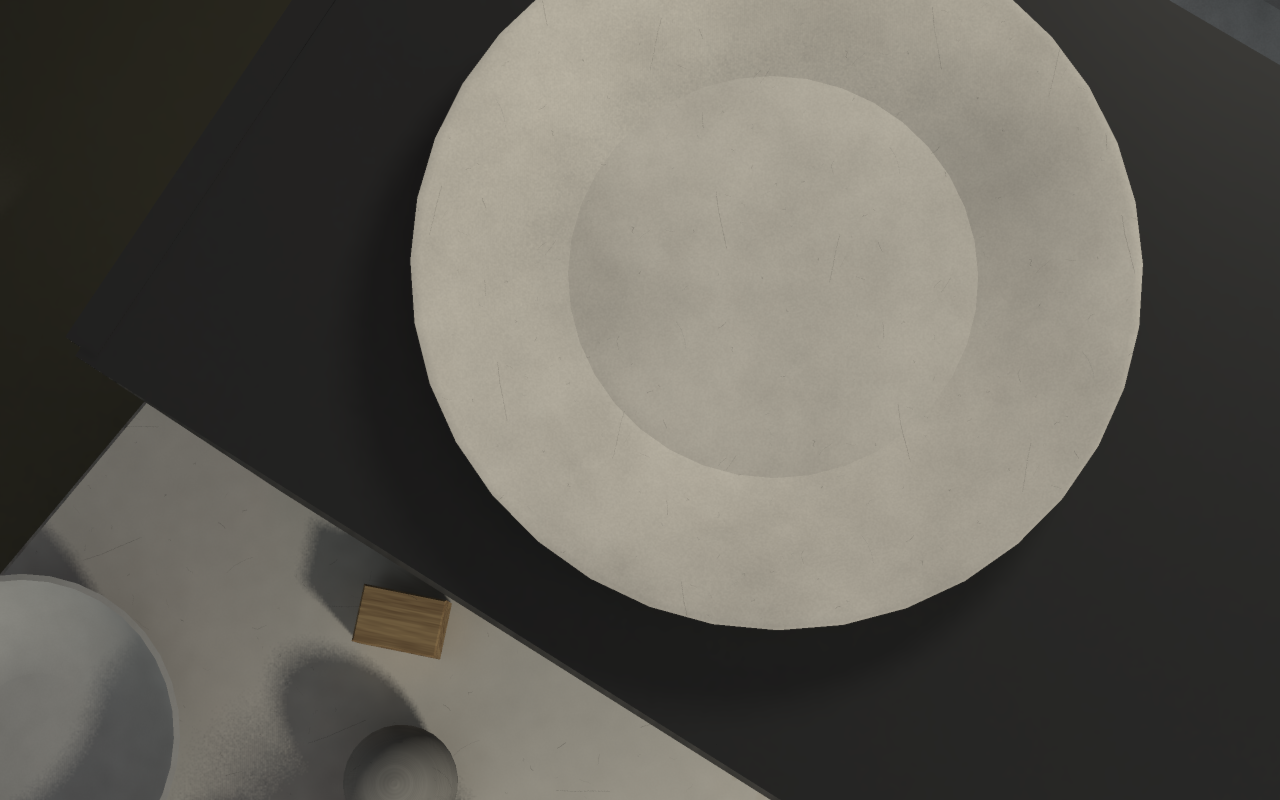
Seen from the camera, the ball at (400, 767) lies at a depth of 105.2 centimetres.
From where the picture was taken, the block at (401, 621) is about 108.7 centimetres away.
In this image, the depth of the spot at pixel (100, 174) is roughly 134.0 centimetres.
